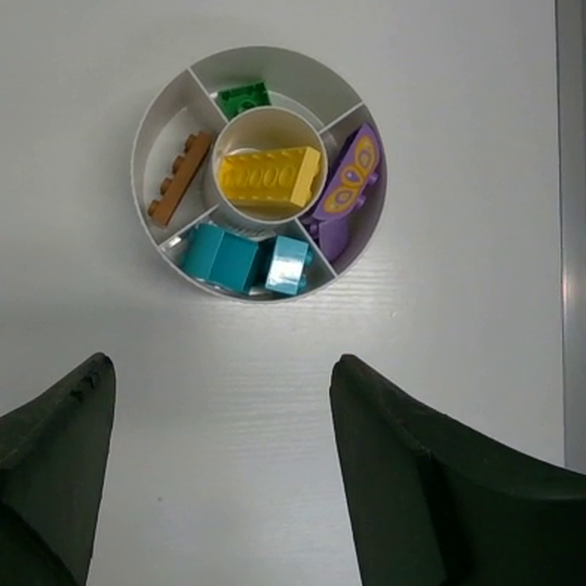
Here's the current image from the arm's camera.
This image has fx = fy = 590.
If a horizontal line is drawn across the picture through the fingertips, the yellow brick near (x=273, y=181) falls above it.
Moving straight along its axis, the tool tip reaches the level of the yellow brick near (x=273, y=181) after 16.7 cm.
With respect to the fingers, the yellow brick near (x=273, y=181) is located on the right.
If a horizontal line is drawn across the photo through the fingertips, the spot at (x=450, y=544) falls below it.
